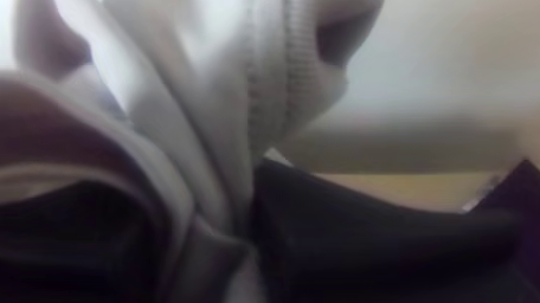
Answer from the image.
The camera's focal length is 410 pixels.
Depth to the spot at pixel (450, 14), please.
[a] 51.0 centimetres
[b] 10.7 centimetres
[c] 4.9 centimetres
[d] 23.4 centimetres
a
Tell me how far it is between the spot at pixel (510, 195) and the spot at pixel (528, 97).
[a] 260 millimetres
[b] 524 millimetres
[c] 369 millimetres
c
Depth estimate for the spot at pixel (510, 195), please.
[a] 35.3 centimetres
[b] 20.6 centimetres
a
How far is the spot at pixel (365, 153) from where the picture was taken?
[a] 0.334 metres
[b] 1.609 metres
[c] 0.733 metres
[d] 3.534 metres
c
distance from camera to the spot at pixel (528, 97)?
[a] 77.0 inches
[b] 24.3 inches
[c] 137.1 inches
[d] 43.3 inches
b
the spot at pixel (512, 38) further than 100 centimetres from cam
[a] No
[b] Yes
a
